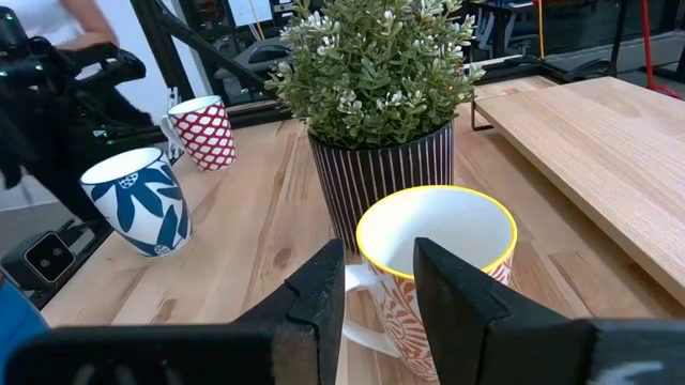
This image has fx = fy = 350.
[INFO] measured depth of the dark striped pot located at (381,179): 28 cm
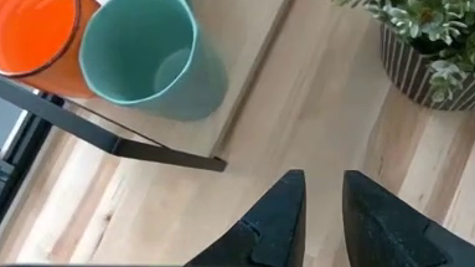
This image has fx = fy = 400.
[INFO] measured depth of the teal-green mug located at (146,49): 34 cm
